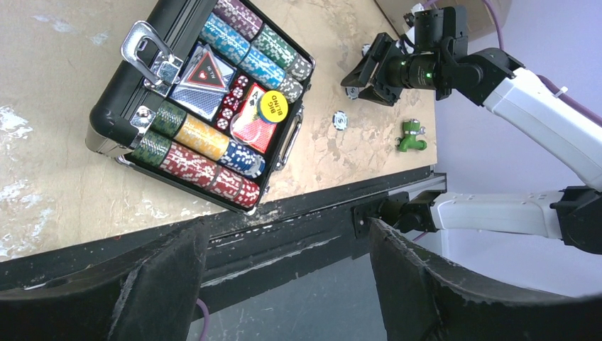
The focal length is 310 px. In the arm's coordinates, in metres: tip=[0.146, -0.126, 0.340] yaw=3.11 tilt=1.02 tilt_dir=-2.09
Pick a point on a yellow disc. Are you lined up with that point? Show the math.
Yellow disc: pixel (272, 102)
Spot straight below the gripper: (148, 191)
Error right in the picture: about 0.171 m
Error up in the picture: about 0.137 m
Picture right, in the arm's axes = (cos(yaw), sin(yaw)) = (cos(3.11), sin(3.11)) = (-1.000, 0.032)
Picture up, in the arm's axes = (-sin(yaw), cos(yaw)) = (-0.032, -1.000)
Move = error right * picture right + error up * picture up = 0.171 * (-1.000, 0.032) + 0.137 * (-0.032, -1.000) = (-0.175, -0.132) m
New position = tip + move = (0.146, -0.126) + (-0.175, -0.132) = (-0.029, -0.258) m
Distance to move = sqrt((-0.175)^2 + (-0.132)^2) = 0.219 m
Lined up (within 0.02 m)? 0.219 >= 0.02, so no
